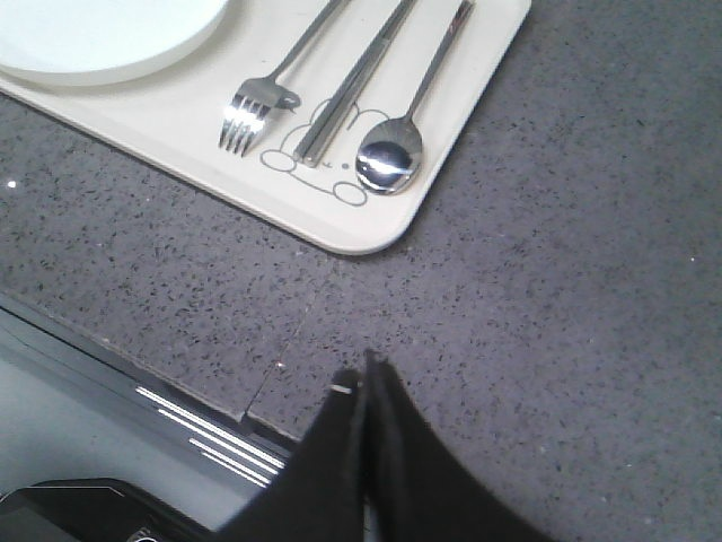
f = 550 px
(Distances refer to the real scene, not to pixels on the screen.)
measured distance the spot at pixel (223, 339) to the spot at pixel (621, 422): 19cm.
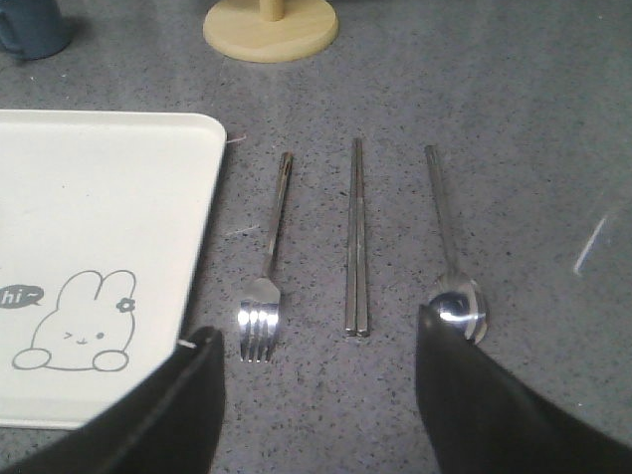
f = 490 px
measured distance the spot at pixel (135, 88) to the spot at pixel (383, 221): 28cm.
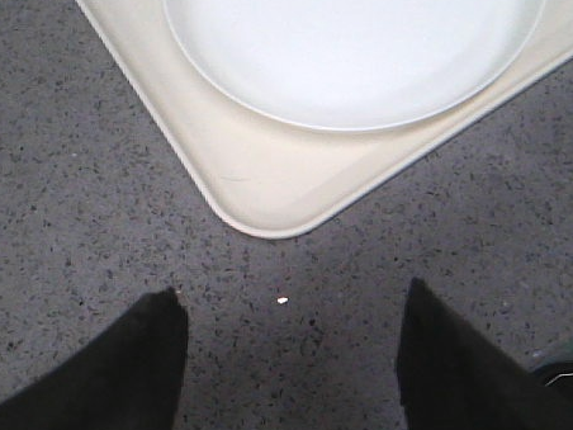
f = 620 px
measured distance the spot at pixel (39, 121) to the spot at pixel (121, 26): 6cm.
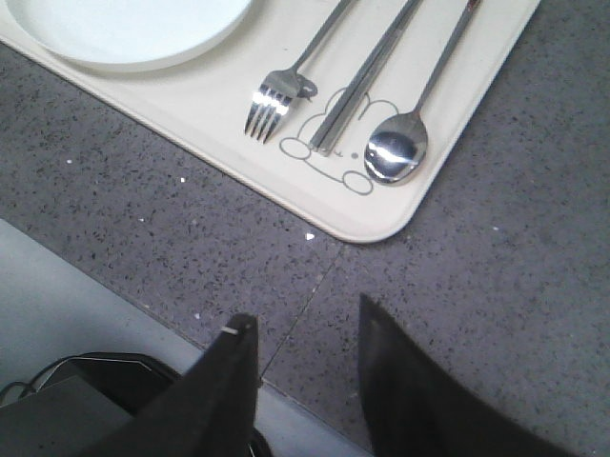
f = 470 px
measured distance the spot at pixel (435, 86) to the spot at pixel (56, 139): 25cm.
